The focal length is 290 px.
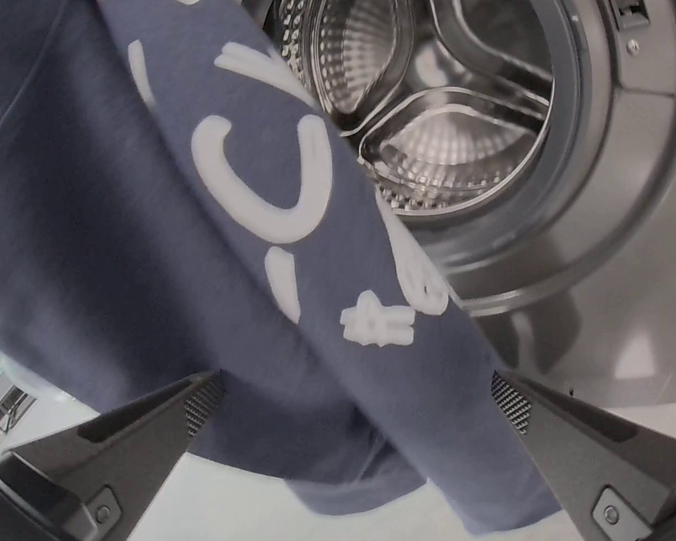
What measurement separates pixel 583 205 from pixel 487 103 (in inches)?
12.02

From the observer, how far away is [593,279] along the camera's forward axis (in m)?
0.185

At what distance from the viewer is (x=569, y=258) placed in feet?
0.624

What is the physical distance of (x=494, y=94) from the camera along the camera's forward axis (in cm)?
35.1

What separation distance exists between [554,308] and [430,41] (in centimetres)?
40.6

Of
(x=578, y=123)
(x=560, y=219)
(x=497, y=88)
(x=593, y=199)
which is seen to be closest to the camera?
(x=578, y=123)

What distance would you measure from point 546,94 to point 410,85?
219mm

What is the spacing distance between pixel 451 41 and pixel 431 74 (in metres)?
0.064

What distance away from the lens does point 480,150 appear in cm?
41.9

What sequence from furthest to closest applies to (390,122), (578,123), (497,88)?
(390,122) → (497,88) → (578,123)

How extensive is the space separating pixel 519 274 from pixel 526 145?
0.287m

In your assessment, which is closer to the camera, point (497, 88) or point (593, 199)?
point (593, 199)

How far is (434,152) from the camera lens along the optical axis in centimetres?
46.4

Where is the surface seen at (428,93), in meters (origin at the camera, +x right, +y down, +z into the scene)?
(0.149, -0.290, 0.404)

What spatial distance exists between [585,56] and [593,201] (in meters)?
0.099

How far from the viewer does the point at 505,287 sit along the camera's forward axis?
0.244m

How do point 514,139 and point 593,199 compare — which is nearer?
point 593,199

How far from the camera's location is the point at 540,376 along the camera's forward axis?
0.965 feet

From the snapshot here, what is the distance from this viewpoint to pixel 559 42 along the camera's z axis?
0.103 meters

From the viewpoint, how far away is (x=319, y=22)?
393mm

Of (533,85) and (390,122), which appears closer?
(533,85)

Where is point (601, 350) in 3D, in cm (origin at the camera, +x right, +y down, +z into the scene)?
(26.6, 9.3, 22.5)

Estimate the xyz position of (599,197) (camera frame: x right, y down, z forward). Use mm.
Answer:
(181, -44, 149)
